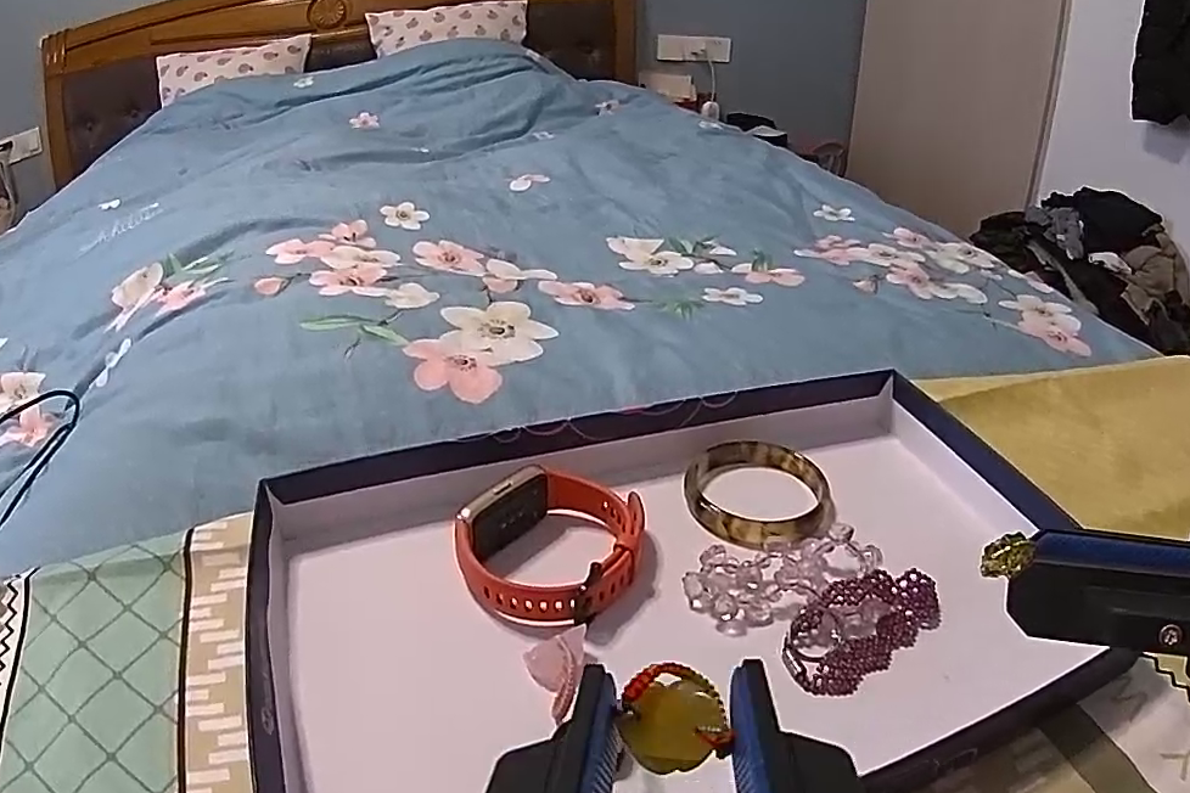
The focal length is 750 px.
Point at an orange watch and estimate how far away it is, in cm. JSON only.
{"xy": [522, 499], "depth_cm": 28.0}
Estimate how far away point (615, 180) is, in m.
1.090
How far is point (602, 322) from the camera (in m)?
0.614
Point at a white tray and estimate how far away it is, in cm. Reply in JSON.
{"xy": [393, 691], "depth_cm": 22.5}
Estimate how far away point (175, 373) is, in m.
0.464
